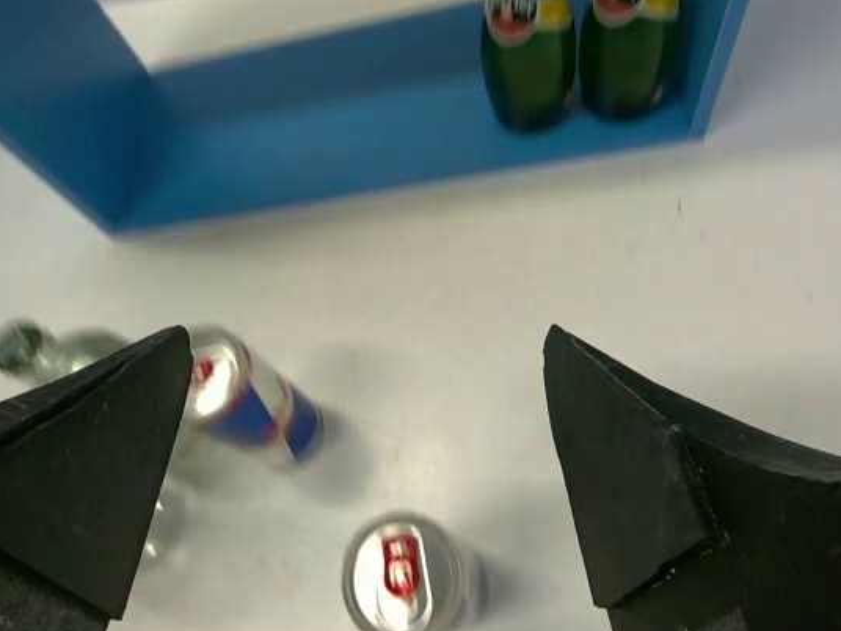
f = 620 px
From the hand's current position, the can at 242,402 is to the left.
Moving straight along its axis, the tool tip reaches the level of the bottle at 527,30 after 30.0 cm.
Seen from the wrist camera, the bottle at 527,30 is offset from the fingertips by 9.6 cm to the right.
